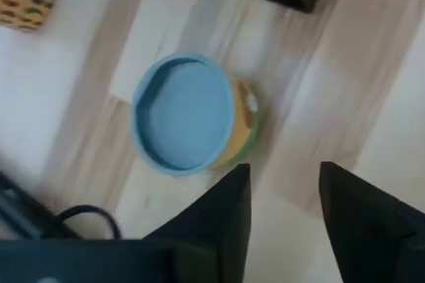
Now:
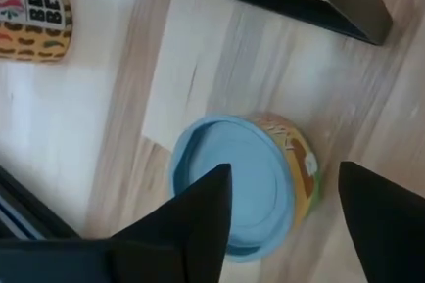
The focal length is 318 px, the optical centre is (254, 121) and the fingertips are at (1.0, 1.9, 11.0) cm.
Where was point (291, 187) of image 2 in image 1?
[233, 109]
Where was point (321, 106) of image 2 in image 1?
[263, 62]
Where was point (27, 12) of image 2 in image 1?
out of view
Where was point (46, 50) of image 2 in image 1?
[27, 16]
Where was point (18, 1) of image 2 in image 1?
out of view
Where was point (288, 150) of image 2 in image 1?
[235, 86]
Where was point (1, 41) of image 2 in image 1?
out of view
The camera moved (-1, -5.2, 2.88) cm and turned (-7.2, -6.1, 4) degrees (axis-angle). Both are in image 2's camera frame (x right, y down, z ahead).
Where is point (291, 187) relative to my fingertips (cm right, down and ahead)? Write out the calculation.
Same point in image 1: (233, 109)
Lens distortion: small
Without the rotation = (233, 109) rotated by (7.2, 6.1, -4) degrees = (265, 69)
Disparity in y = 69 - 187 = -118 px
Pixels from centre = 69 - 121 = -52 px
Depth = (focal length · move down - pixels from centre · move ahead) / disparity = (318 · (-5.2) - (-52) · 2.88) / (-118) = (-1653.6 - (-149.76)) / (-118) = -1503.84 / (-118) = 12.7 cm
Right of the camera = (x - centre x) · depth / focal length = (291 - 254) · 12.7 / 318 = 1.5 cm
Down from the camera = (y - centre y) · depth / focal length = (187 - 121) · 12.7 / 318 = 2.6 cm
From the fingertips = (right, down, depth) - fingertips = (1.5, 2.6, 12.7) - (1.0, 1.9, 11.0) = (0.5, 0.7, 1.7) cm
Would closing now pinch that exact spot? maybe
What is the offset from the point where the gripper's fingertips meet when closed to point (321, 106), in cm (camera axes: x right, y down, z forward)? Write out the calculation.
Same point in image 1: (263, 62)
Lens distortion: small
Without the rotation = (263, 62) rotated by (7.2, 6.1, -4) degrees = (292, 17)
Disparity in y = 17 - 106 = -89 px
Pixels from centre = 17 - 121 = -104 px
Depth = (focal length · move down - pixels from centre · move ahead) / disparity = (318 · (-5.2) - (-104) · 2.88) / (-89) = (-1653.6 - (-299.52)) / (-89) = -1354.08 / (-89) = 15.2 cm
Right of the camera = (x - centre x) · depth / focal length = (321 - 254) · 15.2 / 318 = 3.2 cm
Down from the camera = (y - centre y) · depth / focal length = (106 - 121) · 15.2 / 318 = -0.7 cm
From the fingertips = (right, down, depth) - fingertips = (3.2, -0.7, 15.2) - (1.0, 1.9, 11.0) = (2.2, -2.6, 4.2) cm
Would closing now pinch that exact spot? no
